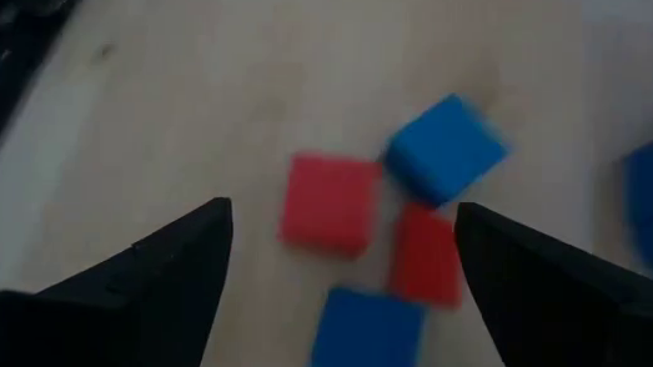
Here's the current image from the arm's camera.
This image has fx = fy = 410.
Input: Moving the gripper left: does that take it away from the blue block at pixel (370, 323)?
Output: Yes
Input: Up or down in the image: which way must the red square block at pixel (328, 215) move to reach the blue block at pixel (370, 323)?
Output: Down
